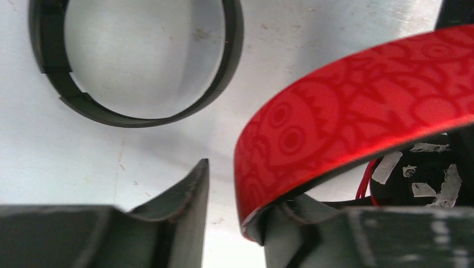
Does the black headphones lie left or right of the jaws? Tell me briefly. Aligning the TCP with the black headphones requires a shift to the left.
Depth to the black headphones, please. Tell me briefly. The black headphones is at a depth of 7.6 inches.
